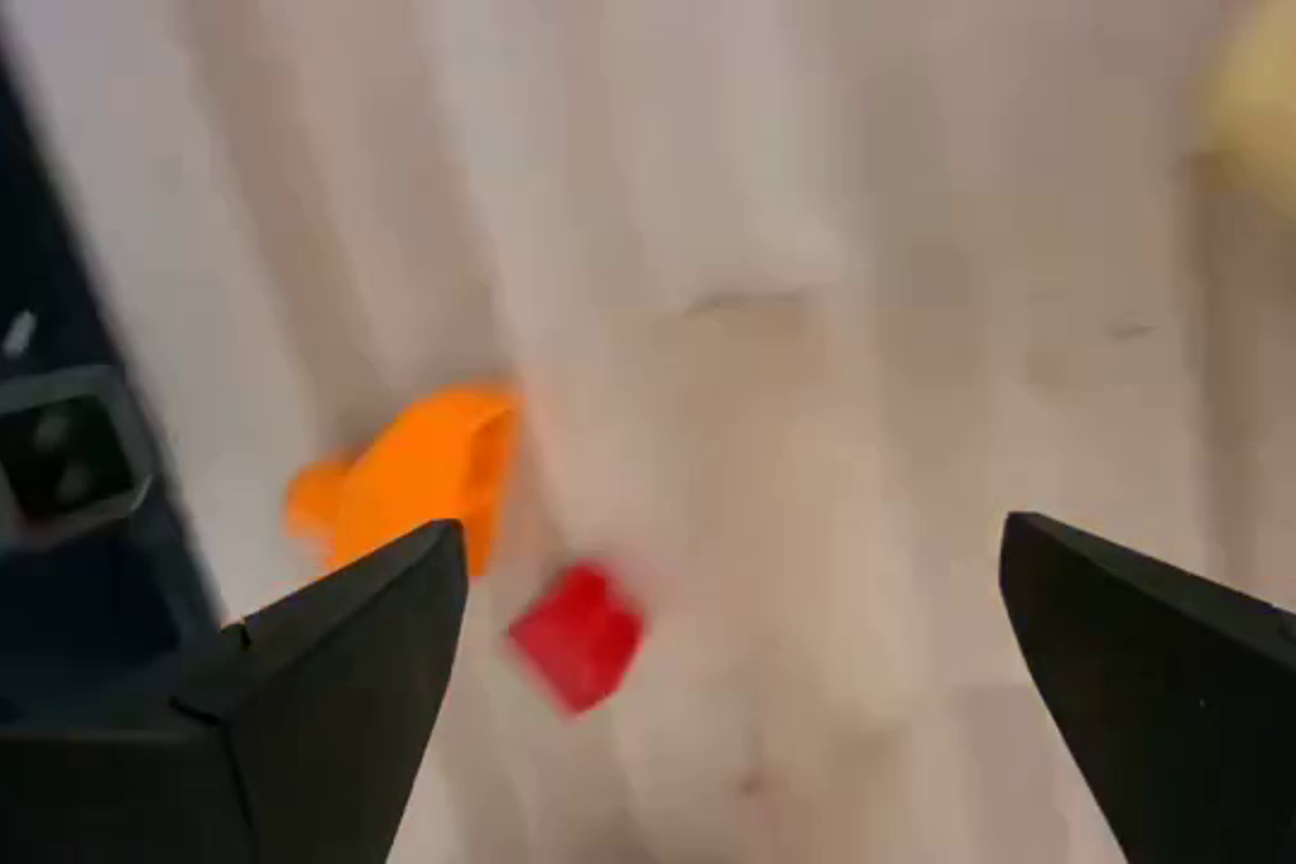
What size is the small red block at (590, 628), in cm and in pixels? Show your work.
Real size ~ 3.6 cm
Endpoints: (538, 670), (628, 598)
Size in pixels = sqrt((628 - 538)**2 + (670 - 598)**2) = 115 px
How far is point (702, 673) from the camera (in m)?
0.247
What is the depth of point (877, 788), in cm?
24.3
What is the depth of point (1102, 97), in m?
0.183
